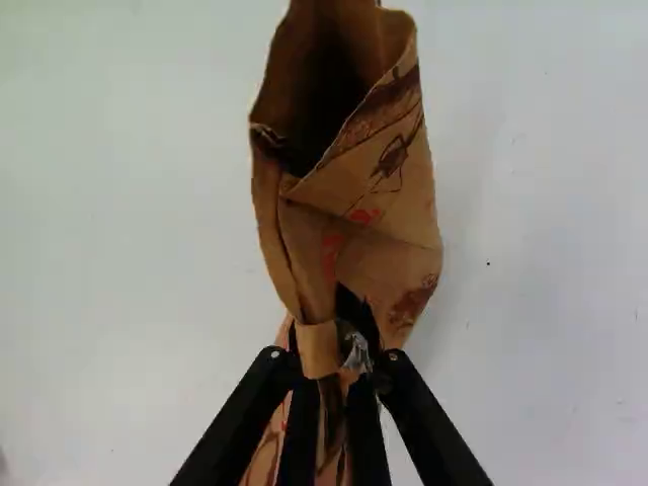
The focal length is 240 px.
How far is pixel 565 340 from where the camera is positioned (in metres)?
0.372

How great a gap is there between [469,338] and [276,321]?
1.177ft

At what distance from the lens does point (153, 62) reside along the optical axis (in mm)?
569

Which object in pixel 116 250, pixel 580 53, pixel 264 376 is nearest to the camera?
pixel 264 376

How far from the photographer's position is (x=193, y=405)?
22.16 inches

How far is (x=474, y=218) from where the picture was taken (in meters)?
0.396

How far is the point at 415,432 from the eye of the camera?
9.8cm

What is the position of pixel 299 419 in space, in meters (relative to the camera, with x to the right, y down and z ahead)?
(-0.014, 0.067, 0.096)

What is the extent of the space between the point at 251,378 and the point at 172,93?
69.9 cm

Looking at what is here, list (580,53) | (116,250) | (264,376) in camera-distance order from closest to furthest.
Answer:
(264,376), (580,53), (116,250)

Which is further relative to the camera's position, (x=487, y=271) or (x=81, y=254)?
(x=81, y=254)

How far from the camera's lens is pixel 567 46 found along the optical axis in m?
0.357

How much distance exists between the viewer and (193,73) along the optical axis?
1.772ft

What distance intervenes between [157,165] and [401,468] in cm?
82.8

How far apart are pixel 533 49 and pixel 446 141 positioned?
18.8 centimetres

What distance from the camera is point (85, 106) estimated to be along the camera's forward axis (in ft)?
2.071

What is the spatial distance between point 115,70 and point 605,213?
1.073 metres

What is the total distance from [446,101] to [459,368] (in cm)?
44.9

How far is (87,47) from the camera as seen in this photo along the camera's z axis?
0.628 meters

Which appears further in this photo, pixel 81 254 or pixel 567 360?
pixel 81 254

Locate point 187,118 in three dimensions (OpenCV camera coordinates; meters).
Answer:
(-0.331, -0.300, 0.546)

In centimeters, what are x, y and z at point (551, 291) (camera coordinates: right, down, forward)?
(33.9, 6.2, 37.5)

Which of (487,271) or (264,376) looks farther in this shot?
(487,271)
